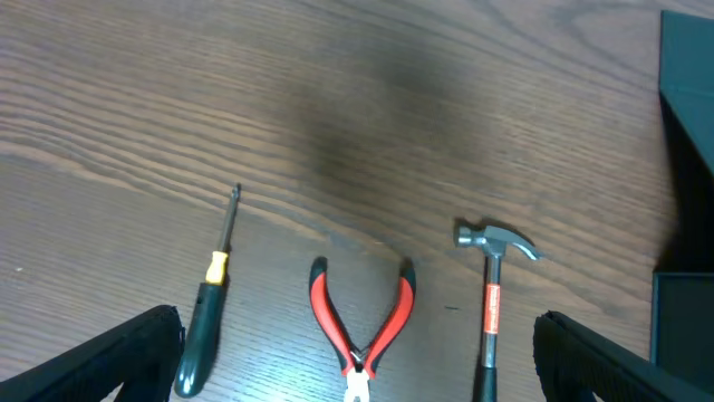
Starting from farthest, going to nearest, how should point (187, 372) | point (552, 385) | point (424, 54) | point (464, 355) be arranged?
point (424, 54)
point (464, 355)
point (187, 372)
point (552, 385)

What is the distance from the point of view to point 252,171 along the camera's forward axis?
28.9 centimetres

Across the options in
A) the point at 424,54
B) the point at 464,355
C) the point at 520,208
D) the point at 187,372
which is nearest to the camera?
the point at 187,372

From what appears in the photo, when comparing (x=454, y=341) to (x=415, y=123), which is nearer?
(x=454, y=341)

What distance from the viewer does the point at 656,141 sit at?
31.0 cm

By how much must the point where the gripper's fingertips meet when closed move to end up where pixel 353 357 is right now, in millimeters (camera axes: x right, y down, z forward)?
(-4, 78, 162)

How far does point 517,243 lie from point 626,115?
6.24 inches

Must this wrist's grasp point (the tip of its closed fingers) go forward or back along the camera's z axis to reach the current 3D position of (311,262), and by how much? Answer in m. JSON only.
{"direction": "forward", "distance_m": 0.183}

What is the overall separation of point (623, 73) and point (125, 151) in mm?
430

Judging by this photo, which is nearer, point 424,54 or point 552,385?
point 552,385

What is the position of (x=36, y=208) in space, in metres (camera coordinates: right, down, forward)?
(-0.249, 0.005, 0.276)

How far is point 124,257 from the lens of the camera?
0.27 metres

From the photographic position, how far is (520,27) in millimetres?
324

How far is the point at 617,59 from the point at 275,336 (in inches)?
14.81

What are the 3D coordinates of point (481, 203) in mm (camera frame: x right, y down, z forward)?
(98, 2, 293)

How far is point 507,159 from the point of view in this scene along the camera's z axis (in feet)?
0.99

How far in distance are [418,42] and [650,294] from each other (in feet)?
0.92

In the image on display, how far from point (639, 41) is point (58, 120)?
0.51m

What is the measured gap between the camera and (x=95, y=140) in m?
0.29

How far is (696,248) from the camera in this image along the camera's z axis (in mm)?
295

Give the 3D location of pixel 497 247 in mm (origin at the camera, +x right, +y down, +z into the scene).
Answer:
(105, 35, 276)

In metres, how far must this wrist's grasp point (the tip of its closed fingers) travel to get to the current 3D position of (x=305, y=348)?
0.19

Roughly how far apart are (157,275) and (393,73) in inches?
9.78

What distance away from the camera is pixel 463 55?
0.32 meters

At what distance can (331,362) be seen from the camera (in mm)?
266

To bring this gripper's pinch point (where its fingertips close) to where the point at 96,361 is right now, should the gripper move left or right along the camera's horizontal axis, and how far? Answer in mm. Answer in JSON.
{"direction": "left", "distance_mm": 48}

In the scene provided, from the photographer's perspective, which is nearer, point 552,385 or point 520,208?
point 552,385
